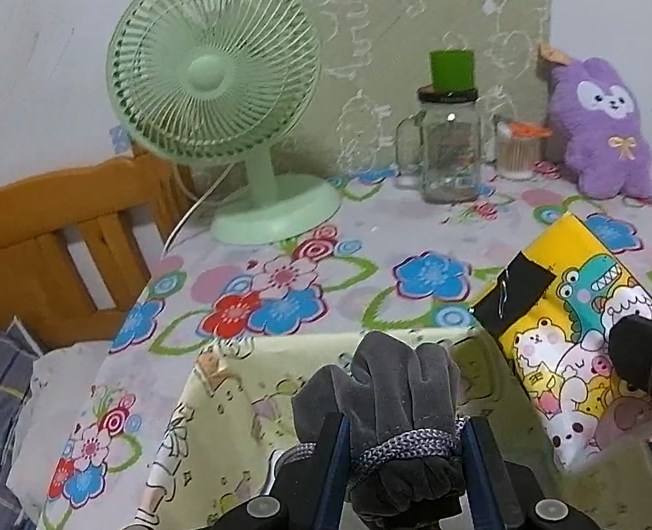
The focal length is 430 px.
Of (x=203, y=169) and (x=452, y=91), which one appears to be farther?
(x=203, y=169)

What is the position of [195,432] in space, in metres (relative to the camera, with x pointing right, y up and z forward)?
(-0.063, -0.075, 0.186)

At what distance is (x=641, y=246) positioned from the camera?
1.258 feet

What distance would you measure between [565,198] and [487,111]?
187mm

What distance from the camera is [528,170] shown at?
21.90 inches

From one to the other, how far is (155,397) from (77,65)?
55.8cm

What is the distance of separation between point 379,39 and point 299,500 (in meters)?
0.602

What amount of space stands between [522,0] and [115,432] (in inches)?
27.65

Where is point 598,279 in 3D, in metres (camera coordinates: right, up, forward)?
(0.083, -0.003, 0.113)

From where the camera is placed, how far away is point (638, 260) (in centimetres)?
36.3

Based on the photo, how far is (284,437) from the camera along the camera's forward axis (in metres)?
0.244

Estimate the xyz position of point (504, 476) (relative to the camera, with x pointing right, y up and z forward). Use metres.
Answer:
(0.039, -0.047, 0.082)

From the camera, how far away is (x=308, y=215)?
0.526 m

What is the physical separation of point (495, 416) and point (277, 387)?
0.381 feet

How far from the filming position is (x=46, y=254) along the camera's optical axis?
2.358ft

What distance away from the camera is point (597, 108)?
47.0 centimetres

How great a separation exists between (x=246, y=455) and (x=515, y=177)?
0.514 m

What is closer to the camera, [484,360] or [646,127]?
[484,360]

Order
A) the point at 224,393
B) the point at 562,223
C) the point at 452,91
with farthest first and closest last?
1. the point at 452,91
2. the point at 224,393
3. the point at 562,223

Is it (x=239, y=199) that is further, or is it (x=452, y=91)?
(x=239, y=199)

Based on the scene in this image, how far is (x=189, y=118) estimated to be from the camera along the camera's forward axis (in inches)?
15.44

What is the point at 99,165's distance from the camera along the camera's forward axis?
0.633 m

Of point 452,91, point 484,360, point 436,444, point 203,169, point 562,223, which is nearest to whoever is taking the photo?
point 436,444
